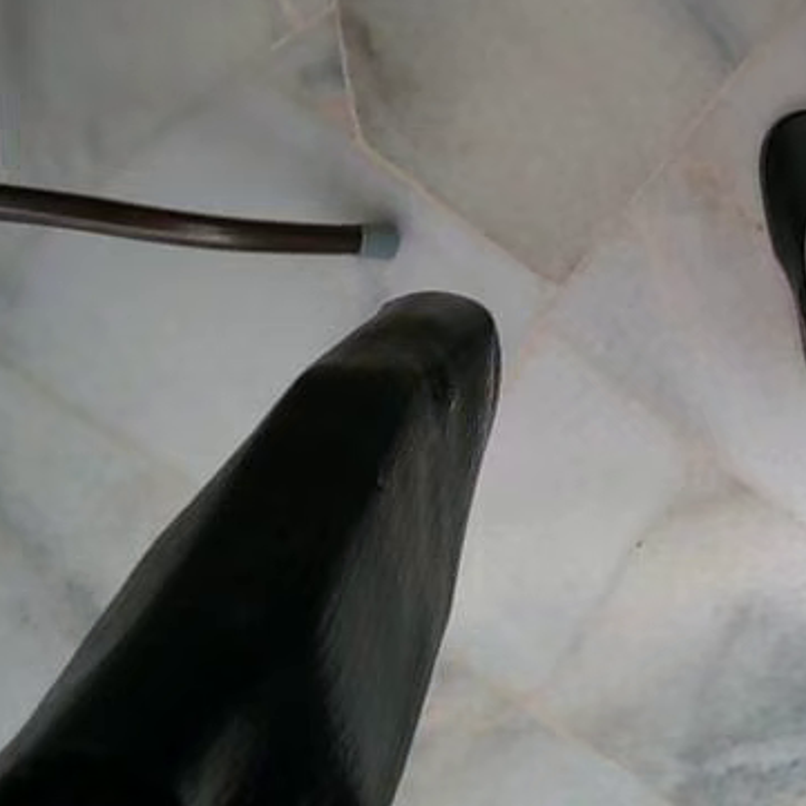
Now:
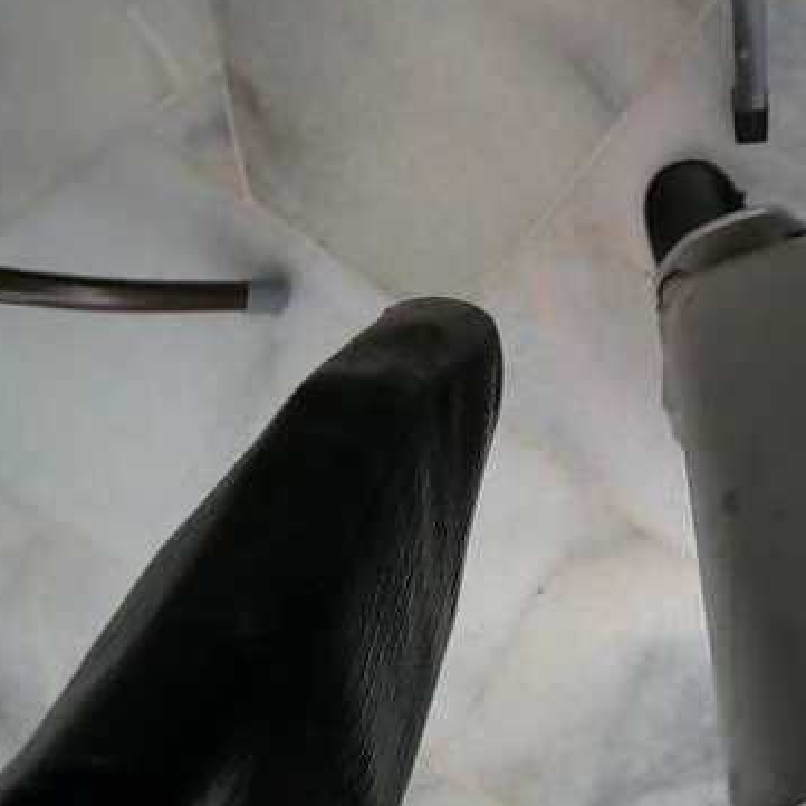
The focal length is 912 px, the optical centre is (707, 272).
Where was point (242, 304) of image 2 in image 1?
[355, 248]
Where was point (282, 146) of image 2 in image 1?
[395, 88]
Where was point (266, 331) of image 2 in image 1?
[376, 276]
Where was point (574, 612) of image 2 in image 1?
[673, 566]
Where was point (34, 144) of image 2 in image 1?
[149, 81]
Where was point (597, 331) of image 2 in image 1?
[706, 284]
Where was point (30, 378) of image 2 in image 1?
[140, 316]
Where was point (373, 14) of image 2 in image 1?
out of view
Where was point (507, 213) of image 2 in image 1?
[620, 162]
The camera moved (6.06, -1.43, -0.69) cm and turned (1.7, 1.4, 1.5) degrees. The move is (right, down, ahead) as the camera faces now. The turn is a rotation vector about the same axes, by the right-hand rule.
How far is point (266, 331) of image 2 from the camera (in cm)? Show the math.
In image 1: (376, 276)
Lens distortion: small
With the camera's turn undone = (376, 276) rotated by (-1.7, -1.4, -1.5) degrees = (351, 312)
Shift in x = 351 - 266 = 85 px
Pixels from centre = 351 - 707 = -356 px
Depth = (focal length * move right - pixels from centre * move ahead) / shift = (912 * 6.06 - (-356) * (-0.69)) / 85 = (5526.72 - 245.64) / 85 = 5281.08 / 85 = 62.1 cm
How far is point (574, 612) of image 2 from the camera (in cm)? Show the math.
In image 1: (673, 566)
Lens distortion: small
With the camera's turn undone = (673, 566) rotated by (-1.7, -1.4, -1.5) degrees = (658, 598)
Shift in x = 658 - 574 = 84 px
Pixels from centre = 658 - 707 = -49 px
Depth = (focal length * move right - pixels from centre * move ahead) / shift = (912 * 6.06 - (-49) * (-0.69)) / 84 = (5526.72 - 33.81) / 84 = 5492.91 / 84 = 65.4 cm
